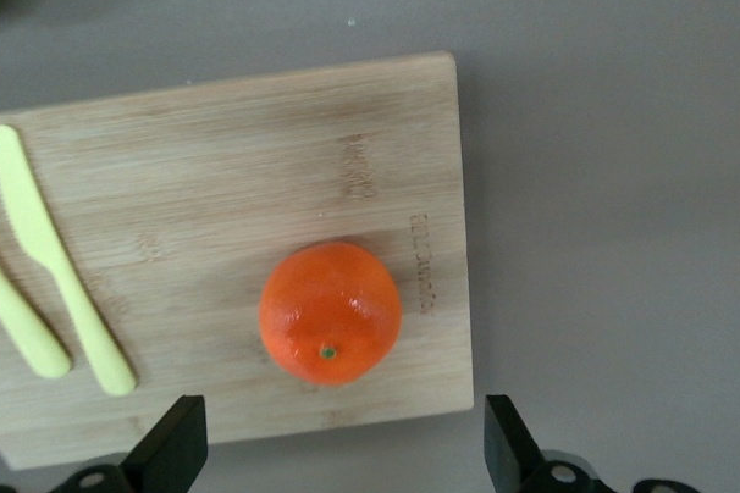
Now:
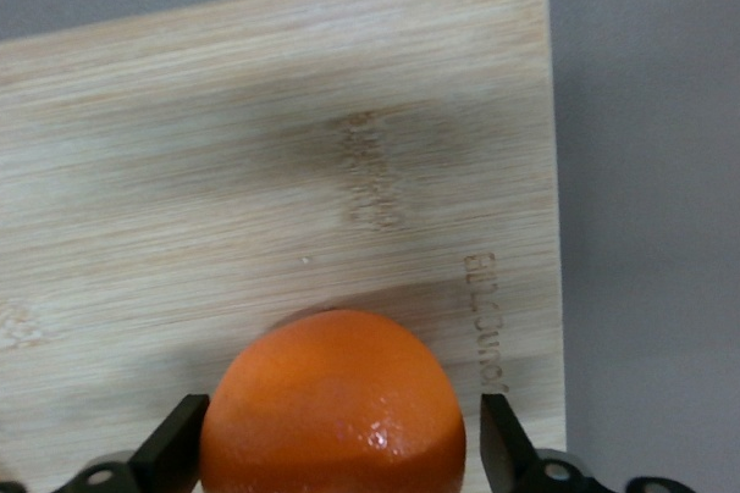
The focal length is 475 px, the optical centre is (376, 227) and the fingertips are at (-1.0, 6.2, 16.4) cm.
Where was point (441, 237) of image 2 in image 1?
[397, 204]
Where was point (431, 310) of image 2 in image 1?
[390, 247]
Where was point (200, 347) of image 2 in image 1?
[255, 265]
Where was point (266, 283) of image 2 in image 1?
[297, 227]
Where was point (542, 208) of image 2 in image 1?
[454, 190]
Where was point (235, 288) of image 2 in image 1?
[278, 230]
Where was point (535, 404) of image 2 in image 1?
[452, 307]
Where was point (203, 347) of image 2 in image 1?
[256, 265]
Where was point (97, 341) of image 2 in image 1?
[194, 259]
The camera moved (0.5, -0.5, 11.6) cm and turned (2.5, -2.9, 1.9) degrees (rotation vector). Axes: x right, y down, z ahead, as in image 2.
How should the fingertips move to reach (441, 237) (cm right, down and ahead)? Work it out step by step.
Same point in image 1: (397, 204)
Lens distortion: small
With the camera's turn undone = (397, 204) rotated by (-2.5, 2.9, -1.9) degrees = (421, 224)
Parallax in x = 421 - 441 = -20 px
Pixels from centre = 421 - 376 = 45 px
Depth = (focal length · move right - pixels from centre · move ahead) / parallax = (475 · 0.5 - 45 · 11.6) / (-20) = (237.5 - 522) / (-20) = -284.5 / (-20) = 14.2 cm
Right of the camera = (x - centre x) · depth / focal length = (441 - 376) · 14.2 / 475 = 1.9 cm
Down from the camera = (y - centre y) · depth / focal length = (237 - 227) · 14.2 / 475 = 0.3 cm
From the fingertips = (right, down, depth) - fingertips = (1.9, 0.3, 14.2) - (-1.0, 6.2, 16.4) = (2.9, -5.9, -2.2) cm
Between the fingers? no
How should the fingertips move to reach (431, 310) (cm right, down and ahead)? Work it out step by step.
Same point in image 1: (390, 247)
Lens distortion: small
With the camera's turn undone = (390, 247) rotated by (-2.5, 2.9, -1.9) degrees = (415, 267)
Parallax in y = 267 - 310 = -43 px
Pixels from centre = 267 - 227 = 40 px
Depth = (focal length · move down - pixels from centre · move ahead) / parallax = (475 · (-0.5) - 40 · 11.6) / (-43) = (-237.5 - 464) / (-43) = -701.5 / (-43) = 16.3 cm
Right of the camera = (x - centre x) · depth / focal length = (431 - 376) · 16.3 / 475 = 1.9 cm
Down from the camera = (y - centre y) · depth / focal length = (310 - 227) · 16.3 / 475 = 2.8 cm
From the fingertips = (right, down, depth) - fingertips = (1.9, 2.8, 16.3) - (-1.0, 6.2, 16.4) = (2.9, -3.4, -0.1) cm
Between the fingers? no
